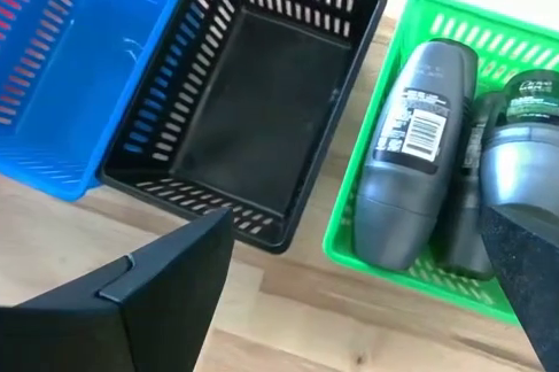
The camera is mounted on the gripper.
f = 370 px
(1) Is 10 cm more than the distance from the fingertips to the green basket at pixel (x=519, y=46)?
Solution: no
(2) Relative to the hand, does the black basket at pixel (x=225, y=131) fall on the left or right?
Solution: left
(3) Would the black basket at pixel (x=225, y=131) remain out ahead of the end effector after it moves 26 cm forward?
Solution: no
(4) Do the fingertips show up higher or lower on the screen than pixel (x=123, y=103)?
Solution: lower
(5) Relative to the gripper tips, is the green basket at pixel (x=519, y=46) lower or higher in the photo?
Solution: higher
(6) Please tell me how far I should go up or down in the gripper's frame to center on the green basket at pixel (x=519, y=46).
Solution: up by 4.5 cm
